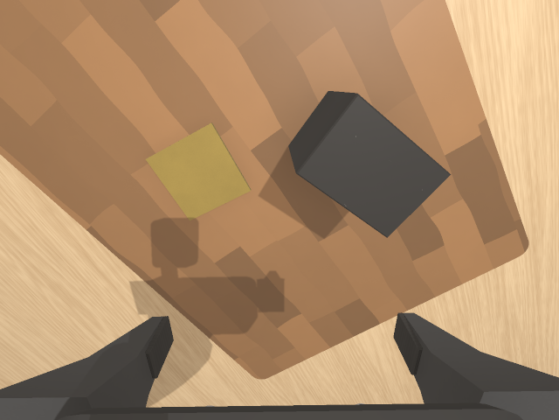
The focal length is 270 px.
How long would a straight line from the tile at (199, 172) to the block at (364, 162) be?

about 15.3 centimetres

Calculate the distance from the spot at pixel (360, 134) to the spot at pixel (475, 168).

about 17.5 centimetres

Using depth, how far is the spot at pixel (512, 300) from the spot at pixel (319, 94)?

about 34.3 centimetres

